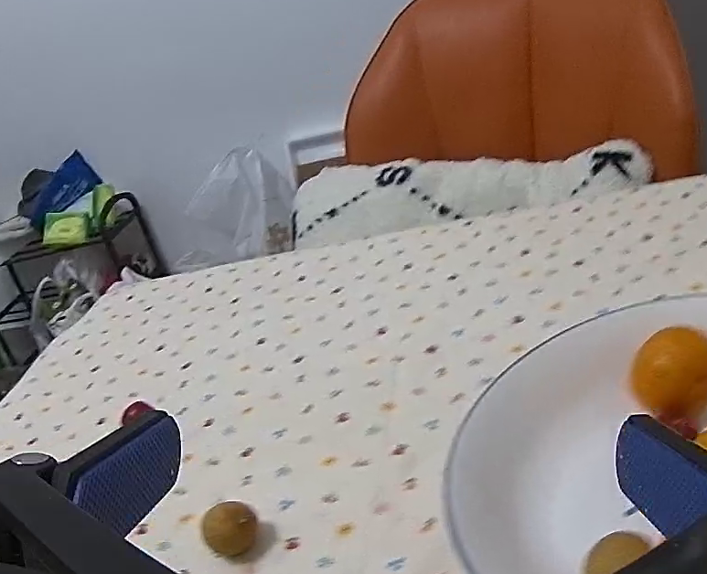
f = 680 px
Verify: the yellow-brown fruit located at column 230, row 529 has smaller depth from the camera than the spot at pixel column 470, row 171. Yep.
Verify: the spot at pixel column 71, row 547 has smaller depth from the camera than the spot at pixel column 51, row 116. Yep.
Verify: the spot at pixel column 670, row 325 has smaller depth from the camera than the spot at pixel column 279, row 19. Yep.
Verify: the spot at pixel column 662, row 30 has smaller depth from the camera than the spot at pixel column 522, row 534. Nope.
